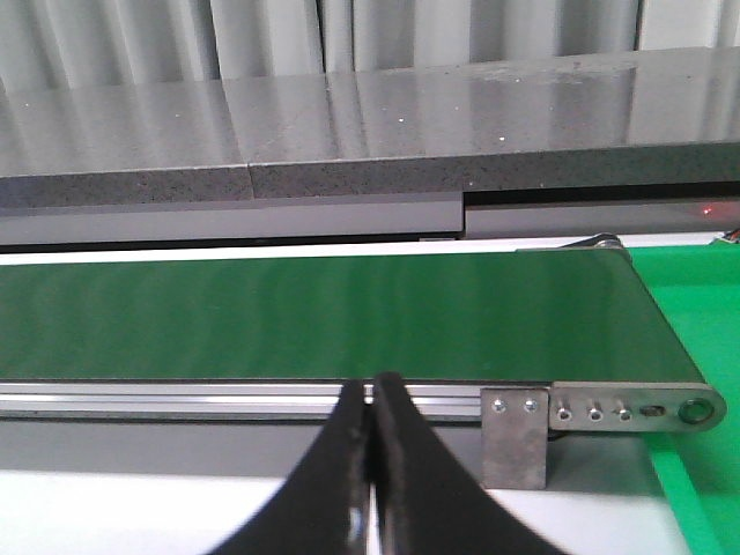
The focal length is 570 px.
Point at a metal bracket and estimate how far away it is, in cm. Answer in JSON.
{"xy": [515, 413], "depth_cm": 29.4}
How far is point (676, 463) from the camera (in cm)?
28.6
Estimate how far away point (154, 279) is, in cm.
42.7
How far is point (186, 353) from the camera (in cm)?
33.7
